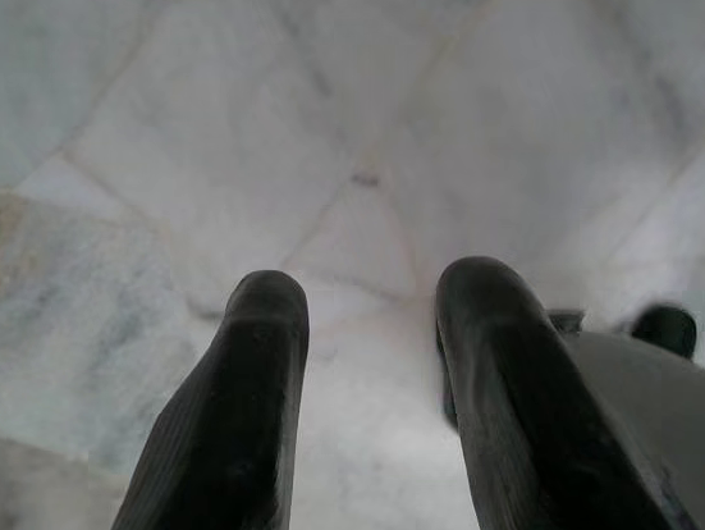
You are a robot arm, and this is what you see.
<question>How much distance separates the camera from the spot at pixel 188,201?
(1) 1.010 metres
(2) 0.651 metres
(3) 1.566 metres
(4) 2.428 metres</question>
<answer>2</answer>
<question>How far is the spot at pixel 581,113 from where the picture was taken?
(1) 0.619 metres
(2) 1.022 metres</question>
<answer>1</answer>
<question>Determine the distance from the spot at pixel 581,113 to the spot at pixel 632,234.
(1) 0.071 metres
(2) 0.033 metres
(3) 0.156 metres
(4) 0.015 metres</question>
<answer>3</answer>
